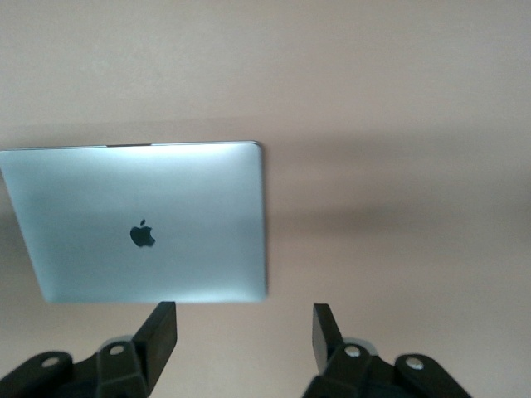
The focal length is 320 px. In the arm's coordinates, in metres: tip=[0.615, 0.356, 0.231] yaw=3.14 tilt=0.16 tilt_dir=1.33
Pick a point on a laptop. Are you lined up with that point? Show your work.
Laptop: at (150, 223)
Where the gripper would land: (263, 198)
Error right in the image ≈ -0.139 m
Error up in the image ≈ -0.030 m
Image right, in the arm's axes = (cos(yaw), sin(yaw)) = (cos(3.14), sin(3.14)) = (-1.000, 0.002)
Image up, in the arm's axes = (-sin(yaw), cos(yaw)) = (-0.002, -1.000)
Move = error right · image right + error up · image up = -0.139 · (-1.000, 0.002) + (-0.030) · (-0.002, -1.000) = (0.139, 0.030) m
New position = tip + move = (0.615, 0.356) + (0.139, 0.030) = (0.754, 0.386) m
Distance to move = √(0.139² + 0.030²) = 0.142 m
Lined up (within 0.02 m)? 0.142 ≥ 0.02, so no
